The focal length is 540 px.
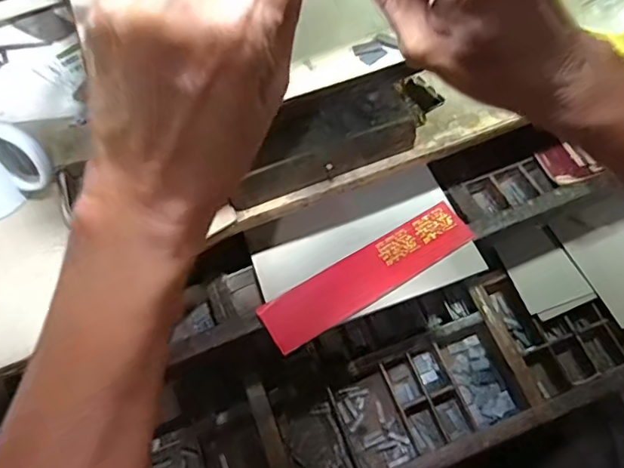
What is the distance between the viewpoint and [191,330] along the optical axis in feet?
1.752

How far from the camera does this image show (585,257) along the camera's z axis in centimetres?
58.8

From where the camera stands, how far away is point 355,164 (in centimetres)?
46.6

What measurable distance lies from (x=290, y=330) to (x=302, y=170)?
0.141 m

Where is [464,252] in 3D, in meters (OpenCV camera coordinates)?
(0.145, 0.018, 0.503)

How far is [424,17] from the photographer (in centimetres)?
25.6

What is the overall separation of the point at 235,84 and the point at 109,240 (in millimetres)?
85

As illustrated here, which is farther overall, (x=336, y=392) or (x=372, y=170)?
(x=336, y=392)

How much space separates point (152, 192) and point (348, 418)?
40.8 centimetres

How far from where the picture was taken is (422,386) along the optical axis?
1.834 feet

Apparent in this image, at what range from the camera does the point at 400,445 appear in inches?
21.53

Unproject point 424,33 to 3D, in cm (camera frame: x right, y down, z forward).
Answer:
(5.5, -9.7, 25.8)

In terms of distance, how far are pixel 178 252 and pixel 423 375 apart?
418mm

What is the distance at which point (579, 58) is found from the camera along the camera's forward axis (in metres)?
0.260

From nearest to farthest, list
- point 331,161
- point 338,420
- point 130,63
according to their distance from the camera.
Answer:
point 130,63 < point 331,161 < point 338,420

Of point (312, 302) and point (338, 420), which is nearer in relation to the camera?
point (312, 302)

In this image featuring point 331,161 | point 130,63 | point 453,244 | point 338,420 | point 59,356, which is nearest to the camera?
point 130,63

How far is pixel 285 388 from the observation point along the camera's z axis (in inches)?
22.14

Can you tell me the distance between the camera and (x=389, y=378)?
1.876ft

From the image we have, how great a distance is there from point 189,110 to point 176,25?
0.106ft

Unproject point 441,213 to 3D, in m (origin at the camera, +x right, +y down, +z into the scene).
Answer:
(0.129, -0.021, 0.526)

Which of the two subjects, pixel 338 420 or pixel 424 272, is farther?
pixel 338 420
